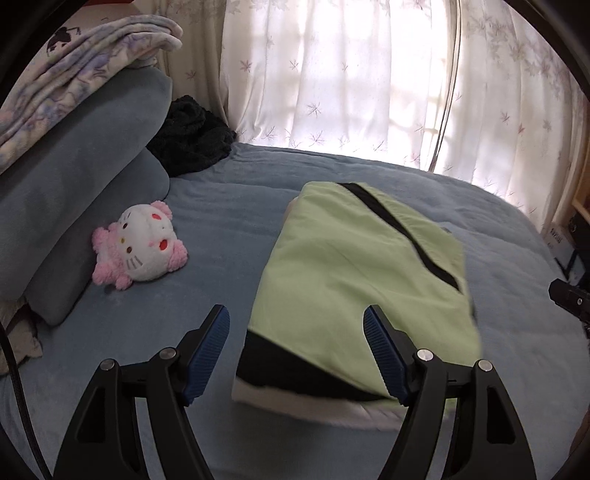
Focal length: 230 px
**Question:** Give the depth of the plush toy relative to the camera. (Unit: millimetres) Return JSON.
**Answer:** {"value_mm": 347}

